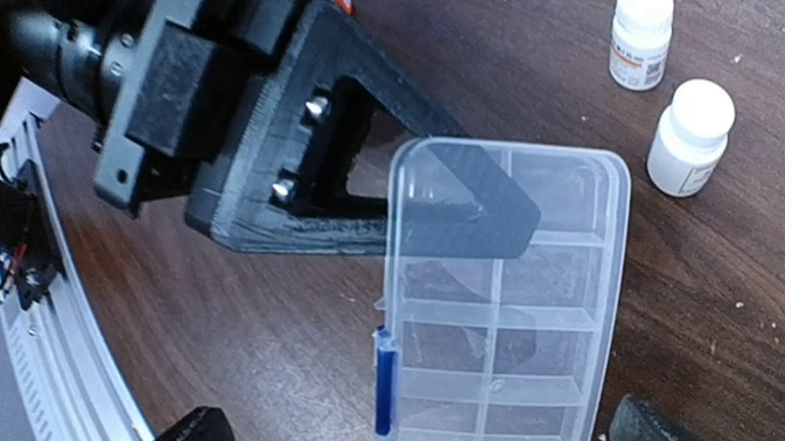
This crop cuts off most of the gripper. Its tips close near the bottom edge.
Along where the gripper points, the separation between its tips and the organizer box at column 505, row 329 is 25 millimetres.
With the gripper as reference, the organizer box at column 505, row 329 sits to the right.
